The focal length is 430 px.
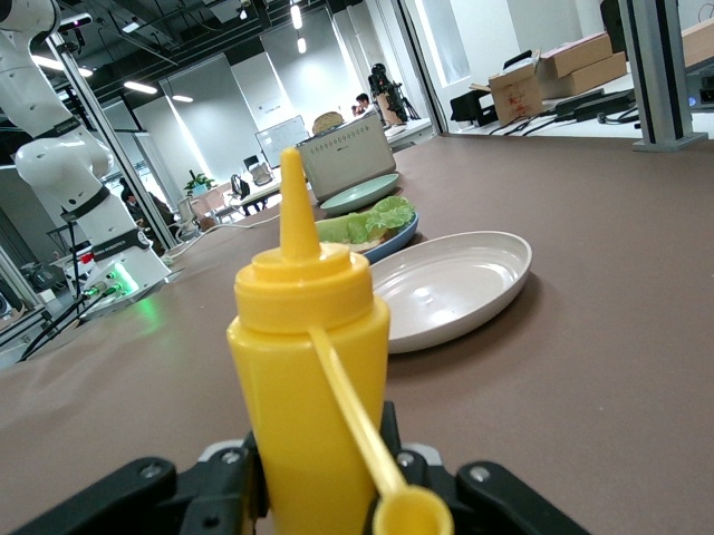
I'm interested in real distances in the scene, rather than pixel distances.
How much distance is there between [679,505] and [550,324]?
0.148 meters

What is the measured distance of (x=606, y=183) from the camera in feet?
1.702

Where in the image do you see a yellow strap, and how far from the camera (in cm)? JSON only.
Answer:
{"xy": [347, 409], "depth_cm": 9.0}

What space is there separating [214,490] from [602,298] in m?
0.296

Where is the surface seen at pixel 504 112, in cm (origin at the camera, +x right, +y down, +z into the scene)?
(43.7, -47.6, 129.7)

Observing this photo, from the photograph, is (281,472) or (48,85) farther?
(48,85)

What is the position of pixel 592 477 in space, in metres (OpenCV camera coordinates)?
(0.103, 0.093, 0.190)

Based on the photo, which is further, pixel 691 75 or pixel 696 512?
pixel 691 75

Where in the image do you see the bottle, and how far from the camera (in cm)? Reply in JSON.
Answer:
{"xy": [307, 378], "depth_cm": 9.7}

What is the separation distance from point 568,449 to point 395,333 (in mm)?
178

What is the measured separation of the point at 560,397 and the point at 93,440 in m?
0.426

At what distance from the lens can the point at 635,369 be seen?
0.778 feet

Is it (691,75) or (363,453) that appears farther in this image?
(691,75)

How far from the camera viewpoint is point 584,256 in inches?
14.72

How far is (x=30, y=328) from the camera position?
1721mm

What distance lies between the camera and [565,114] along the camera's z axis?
3.481ft

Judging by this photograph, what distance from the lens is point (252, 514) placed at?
113 mm

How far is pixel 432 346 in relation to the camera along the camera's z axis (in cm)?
33.8

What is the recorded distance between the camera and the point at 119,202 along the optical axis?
105.0 cm
